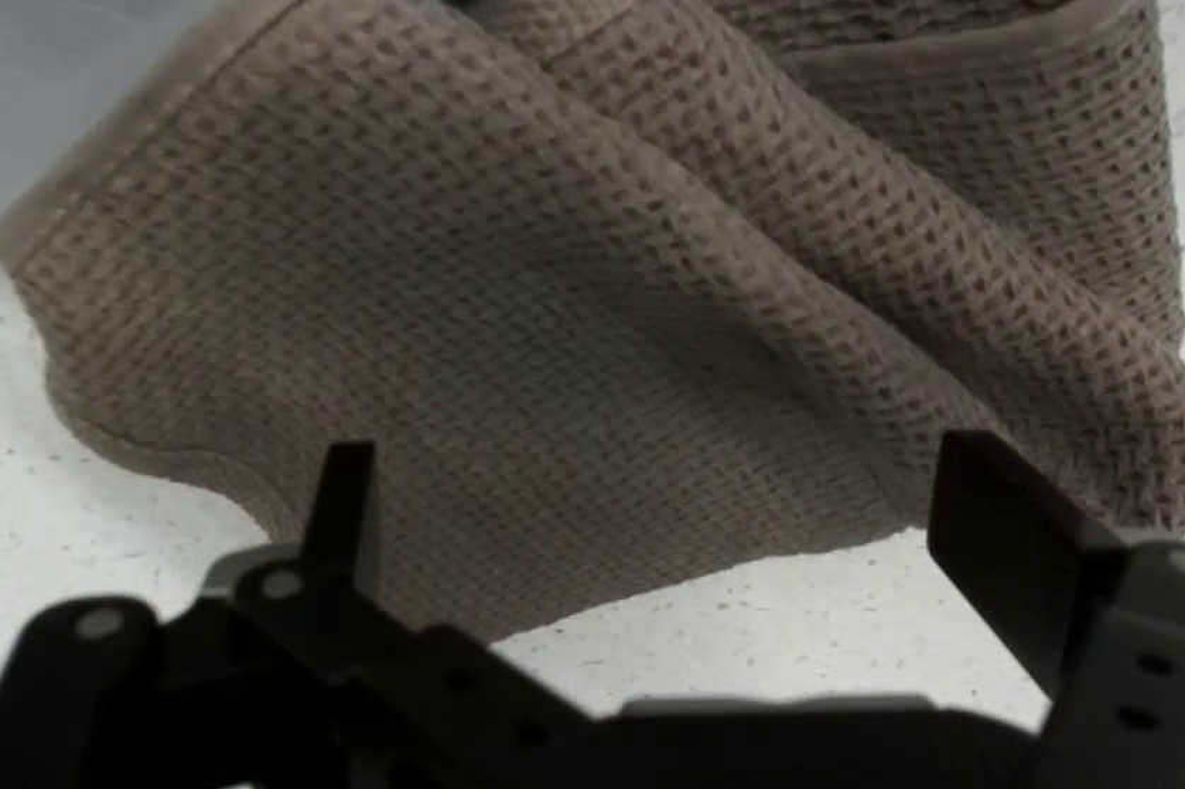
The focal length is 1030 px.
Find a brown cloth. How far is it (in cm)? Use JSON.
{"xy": [638, 236], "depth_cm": 16.5}
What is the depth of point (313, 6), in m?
0.153
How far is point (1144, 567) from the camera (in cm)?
10.9
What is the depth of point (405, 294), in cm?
19.0
